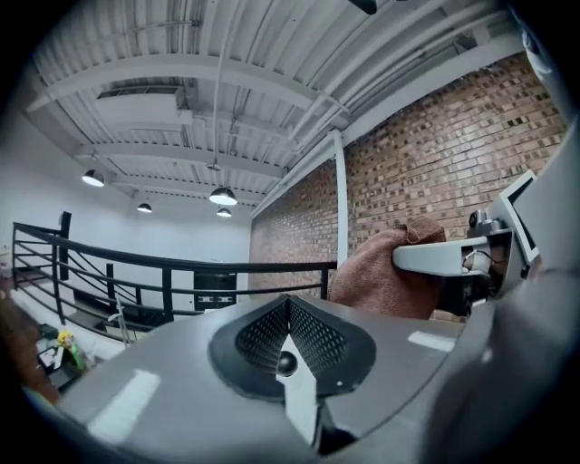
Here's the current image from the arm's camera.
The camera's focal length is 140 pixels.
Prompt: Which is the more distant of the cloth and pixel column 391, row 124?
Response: Pixel column 391, row 124.

